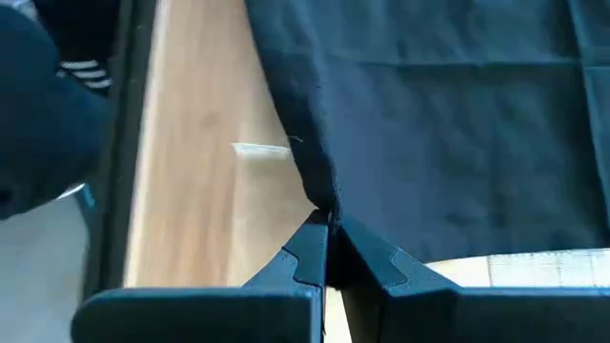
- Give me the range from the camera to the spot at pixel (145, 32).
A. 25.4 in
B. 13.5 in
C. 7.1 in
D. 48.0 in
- C
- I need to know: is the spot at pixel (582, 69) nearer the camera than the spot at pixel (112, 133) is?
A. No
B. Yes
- A
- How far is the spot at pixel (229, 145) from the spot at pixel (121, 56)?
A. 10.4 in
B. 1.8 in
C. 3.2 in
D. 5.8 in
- C
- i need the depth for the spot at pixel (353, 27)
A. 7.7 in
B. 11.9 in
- A
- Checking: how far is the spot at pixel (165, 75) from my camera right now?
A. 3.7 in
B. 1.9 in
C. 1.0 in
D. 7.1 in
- D
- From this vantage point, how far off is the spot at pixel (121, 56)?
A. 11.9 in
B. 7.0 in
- B
